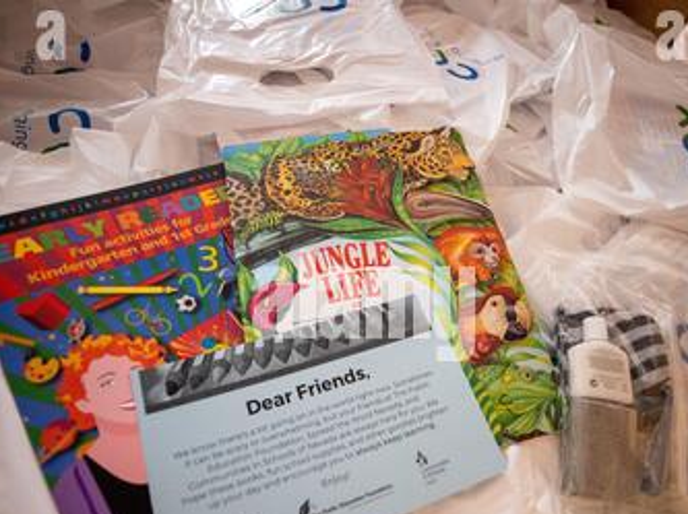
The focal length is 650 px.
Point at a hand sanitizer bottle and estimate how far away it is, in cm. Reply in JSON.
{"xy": [600, 420], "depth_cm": 35.3}
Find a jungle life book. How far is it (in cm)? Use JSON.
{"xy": [389, 252], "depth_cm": 41.5}
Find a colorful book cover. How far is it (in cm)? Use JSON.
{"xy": [96, 337], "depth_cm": 37.1}
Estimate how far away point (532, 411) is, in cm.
38.7
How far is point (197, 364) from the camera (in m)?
0.367
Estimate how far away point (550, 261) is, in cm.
43.8
